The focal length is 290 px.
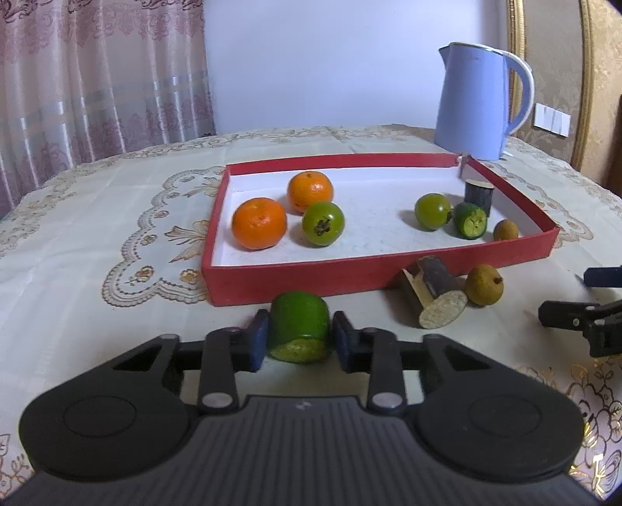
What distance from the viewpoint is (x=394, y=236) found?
247 millimetres

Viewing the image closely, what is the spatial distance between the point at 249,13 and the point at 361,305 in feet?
4.122

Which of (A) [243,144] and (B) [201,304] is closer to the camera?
(B) [201,304]

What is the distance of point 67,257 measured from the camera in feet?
0.758

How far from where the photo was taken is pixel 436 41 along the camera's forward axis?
0.797 m

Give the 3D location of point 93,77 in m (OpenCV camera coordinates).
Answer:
(-0.666, -0.536, 0.617)

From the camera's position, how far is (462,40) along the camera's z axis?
0.753 m

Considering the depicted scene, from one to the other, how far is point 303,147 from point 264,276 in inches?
14.01

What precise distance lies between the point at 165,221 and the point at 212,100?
44.39 inches

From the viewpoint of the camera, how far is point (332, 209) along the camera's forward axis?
222 millimetres

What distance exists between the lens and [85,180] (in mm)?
424

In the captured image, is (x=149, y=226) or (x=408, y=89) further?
(x=408, y=89)

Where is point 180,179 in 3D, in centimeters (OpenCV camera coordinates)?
(-17.5, -9.6, 38.2)

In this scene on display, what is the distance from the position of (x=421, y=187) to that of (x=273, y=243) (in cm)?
20.7

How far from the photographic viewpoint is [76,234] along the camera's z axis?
27.0cm

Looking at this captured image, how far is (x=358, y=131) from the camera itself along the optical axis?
592 mm

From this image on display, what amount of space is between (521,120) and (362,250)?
0.491m

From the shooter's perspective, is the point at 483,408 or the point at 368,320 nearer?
the point at 483,408

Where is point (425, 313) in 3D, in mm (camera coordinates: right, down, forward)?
(70, 38, 154)

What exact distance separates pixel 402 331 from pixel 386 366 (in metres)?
0.095

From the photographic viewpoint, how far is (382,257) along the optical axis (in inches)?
6.81

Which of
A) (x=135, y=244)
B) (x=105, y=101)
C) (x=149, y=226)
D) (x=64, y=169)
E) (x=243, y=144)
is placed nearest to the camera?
(x=135, y=244)

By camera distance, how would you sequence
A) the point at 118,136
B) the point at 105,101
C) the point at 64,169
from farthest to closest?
the point at 118,136 → the point at 105,101 → the point at 64,169
